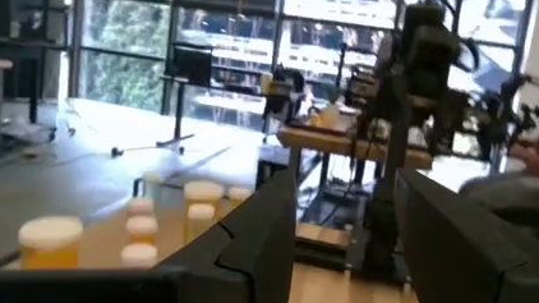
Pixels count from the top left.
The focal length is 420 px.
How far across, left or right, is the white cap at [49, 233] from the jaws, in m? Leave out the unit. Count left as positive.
+0.220
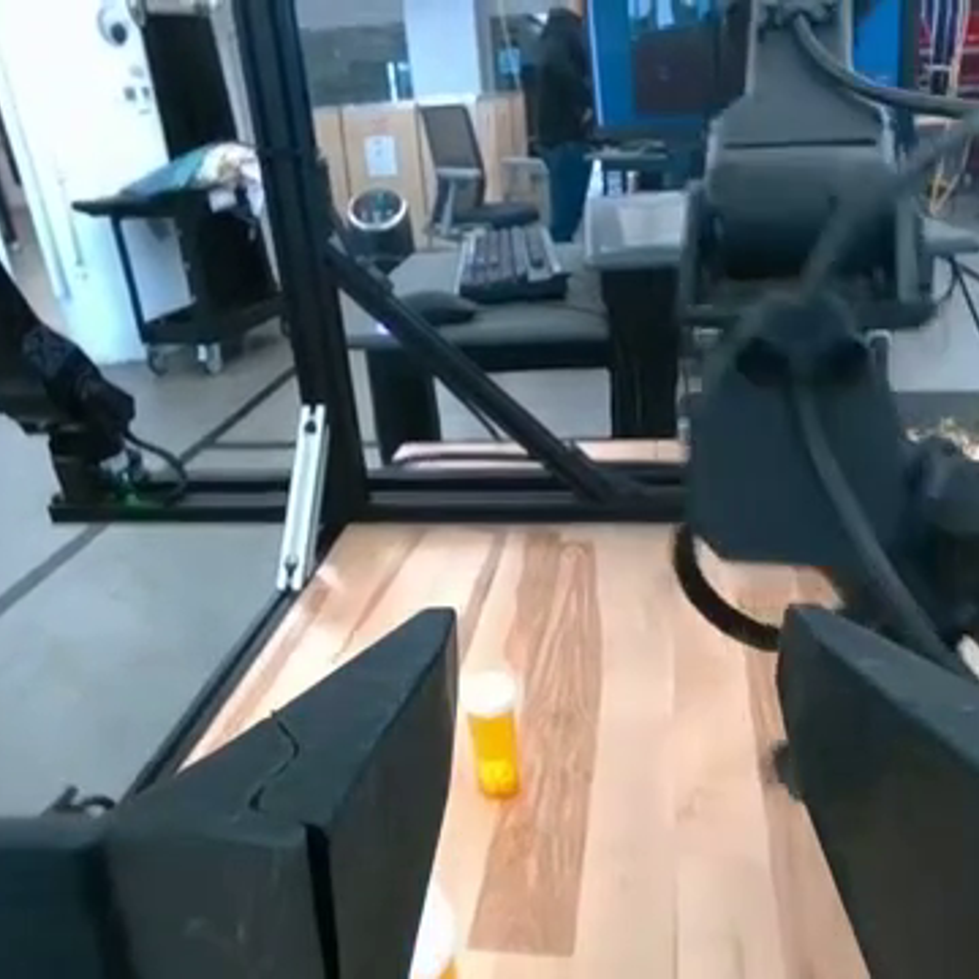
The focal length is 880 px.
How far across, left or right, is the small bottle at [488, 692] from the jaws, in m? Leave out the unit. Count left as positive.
+0.036
